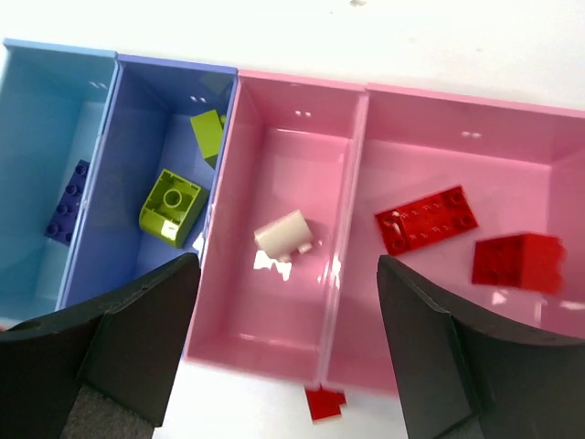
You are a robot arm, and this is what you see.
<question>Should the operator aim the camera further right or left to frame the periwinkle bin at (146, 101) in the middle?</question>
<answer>left</answer>
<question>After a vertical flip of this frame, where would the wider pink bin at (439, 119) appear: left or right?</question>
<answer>right</answer>
